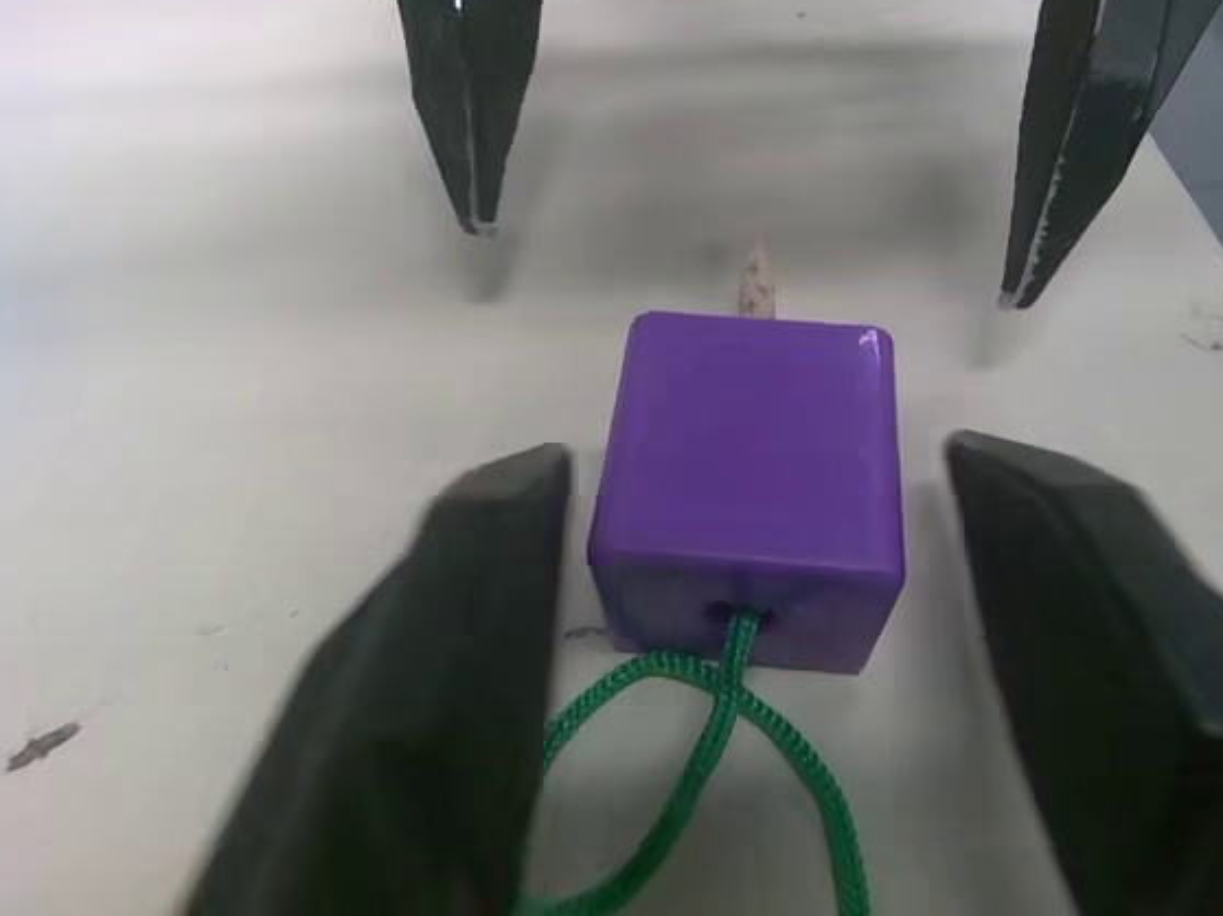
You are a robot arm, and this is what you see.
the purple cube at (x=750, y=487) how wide 29 millimetres
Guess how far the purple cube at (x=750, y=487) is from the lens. 84 millimetres
